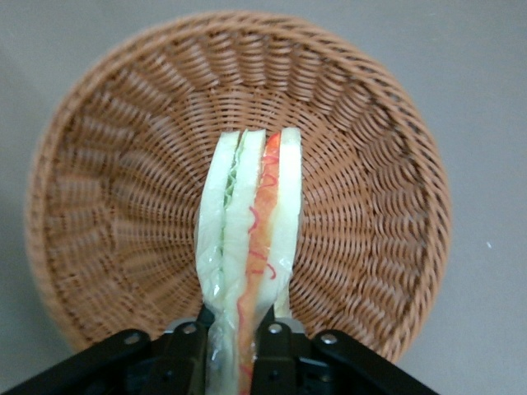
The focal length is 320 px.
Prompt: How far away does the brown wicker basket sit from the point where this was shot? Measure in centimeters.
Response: About 26.0 centimeters

